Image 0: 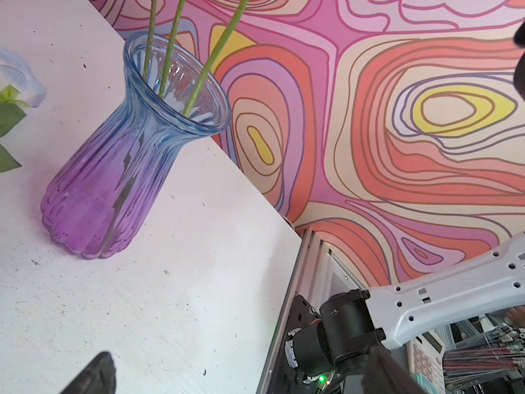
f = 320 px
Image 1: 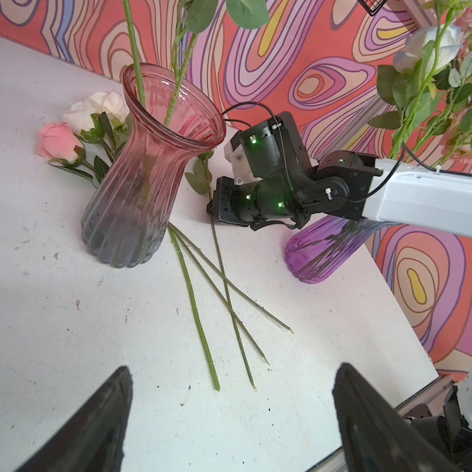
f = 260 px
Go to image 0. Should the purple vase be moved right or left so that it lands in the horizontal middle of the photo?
Right
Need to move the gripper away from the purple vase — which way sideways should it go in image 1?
Left
